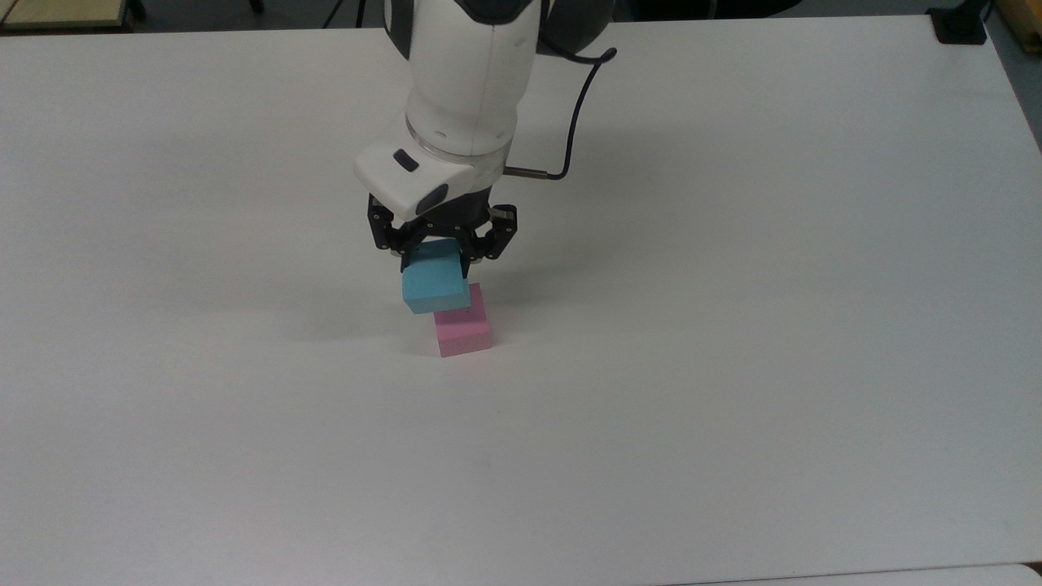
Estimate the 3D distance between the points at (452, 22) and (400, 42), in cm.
9.6
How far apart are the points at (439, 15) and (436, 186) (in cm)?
13.2
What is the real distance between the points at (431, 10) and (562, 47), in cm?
15.9
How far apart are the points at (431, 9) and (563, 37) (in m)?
0.144
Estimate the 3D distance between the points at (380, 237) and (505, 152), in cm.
17.7
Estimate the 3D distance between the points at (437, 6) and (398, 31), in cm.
8.4
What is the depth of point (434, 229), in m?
0.679
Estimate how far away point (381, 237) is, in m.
0.686
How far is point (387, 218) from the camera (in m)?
0.666
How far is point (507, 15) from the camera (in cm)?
45.2
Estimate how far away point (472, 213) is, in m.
0.626
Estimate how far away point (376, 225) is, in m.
0.669
